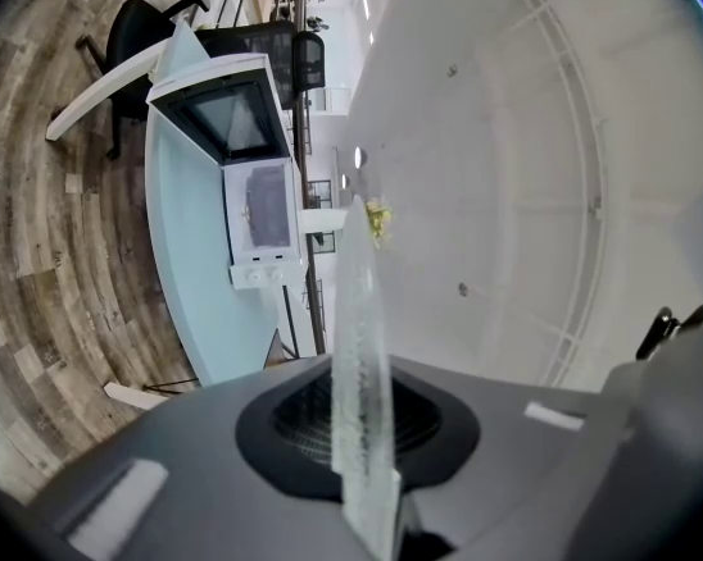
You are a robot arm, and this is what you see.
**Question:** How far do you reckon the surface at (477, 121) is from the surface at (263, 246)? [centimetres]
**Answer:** 342cm

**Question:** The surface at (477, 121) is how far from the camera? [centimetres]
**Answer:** 198cm

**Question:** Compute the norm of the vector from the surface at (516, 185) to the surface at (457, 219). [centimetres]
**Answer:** 123cm

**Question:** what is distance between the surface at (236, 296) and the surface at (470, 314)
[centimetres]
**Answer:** 358cm

